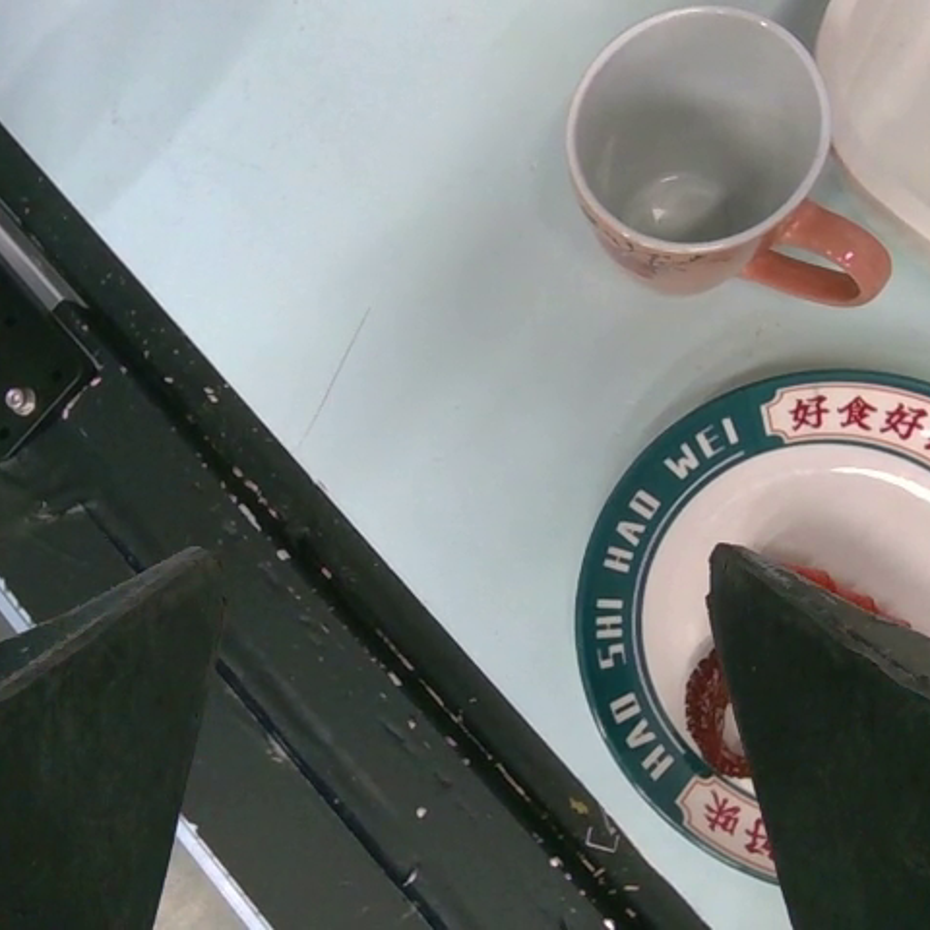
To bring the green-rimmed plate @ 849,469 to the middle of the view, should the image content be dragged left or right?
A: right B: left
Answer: B
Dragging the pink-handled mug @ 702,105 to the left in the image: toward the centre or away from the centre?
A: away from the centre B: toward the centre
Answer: B
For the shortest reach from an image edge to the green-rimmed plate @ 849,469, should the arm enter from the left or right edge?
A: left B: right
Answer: B
